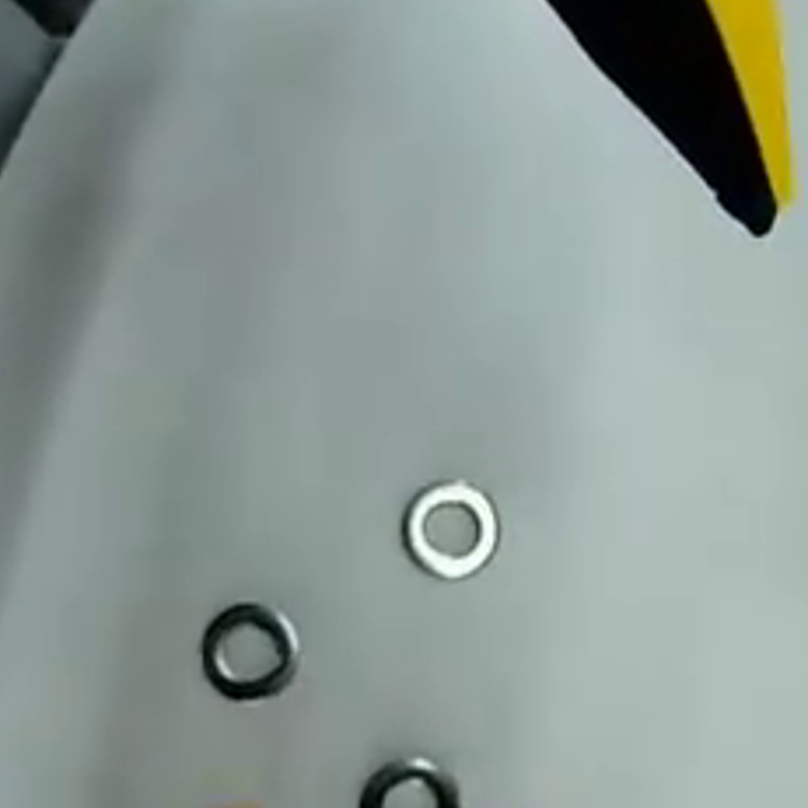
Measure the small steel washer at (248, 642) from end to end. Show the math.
True span: about 1.9 cm
Edge pixels: (240, 603), (260, 699)
Span in the image = sqrt((260 - 240)^2 + (699 - 603)^2) = 98 px
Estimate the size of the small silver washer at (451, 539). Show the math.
True span: about 1.9 cm
Edge pixels: (451, 484), (451, 578)
Span in the image = 578 - 484 = 94 px
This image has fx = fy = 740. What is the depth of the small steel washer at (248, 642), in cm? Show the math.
Depth = focal length * true span / span in the image = 740 * 1.9 / 98 = 14.3 cm
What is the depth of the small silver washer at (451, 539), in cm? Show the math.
Depth = focal length * true span / span in the image = 740 * 1.9 / 94 = 15.0 cm
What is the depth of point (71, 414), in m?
0.156
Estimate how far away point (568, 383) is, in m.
0.151
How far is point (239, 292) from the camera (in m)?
0.161
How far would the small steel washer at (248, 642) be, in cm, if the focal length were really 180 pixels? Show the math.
Depth = focal length * true span / span in the image = 180 * 1.9 / 98 = 3.5 cm
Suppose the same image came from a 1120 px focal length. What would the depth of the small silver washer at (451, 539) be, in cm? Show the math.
Depth = focal length * true span / span in the image = 1120 * 1.9 / 94 = 22.6 cm
